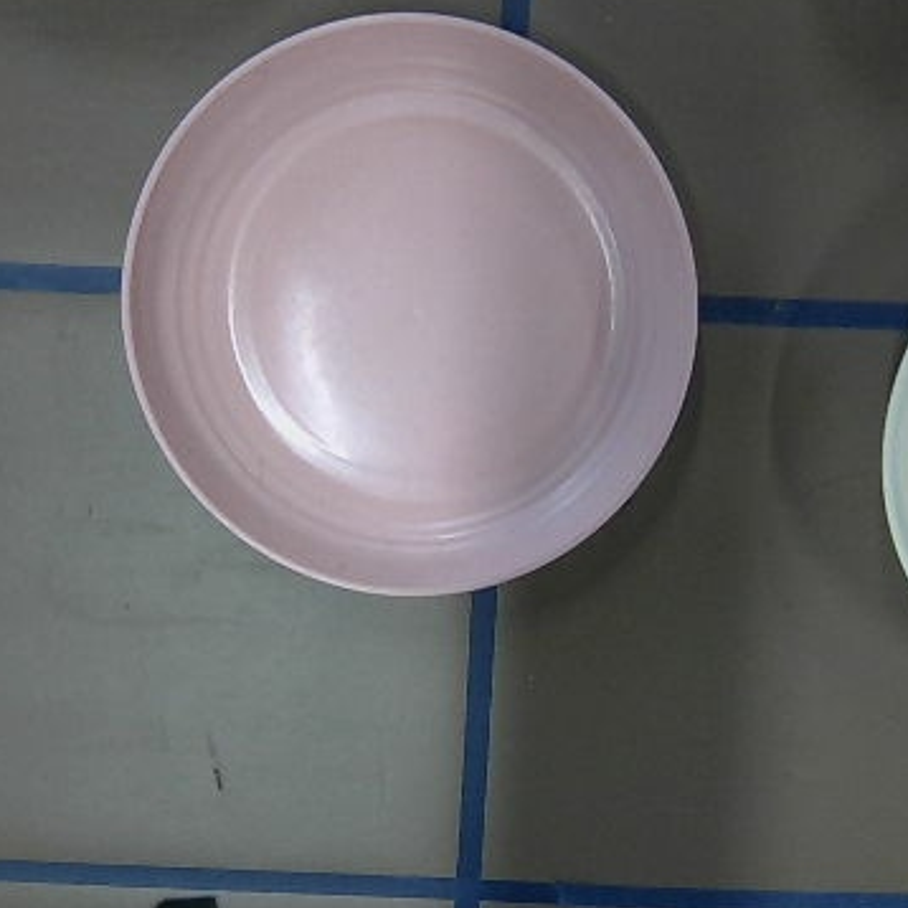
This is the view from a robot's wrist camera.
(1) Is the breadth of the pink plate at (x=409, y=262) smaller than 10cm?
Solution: no
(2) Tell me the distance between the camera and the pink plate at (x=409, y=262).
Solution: 43.1cm
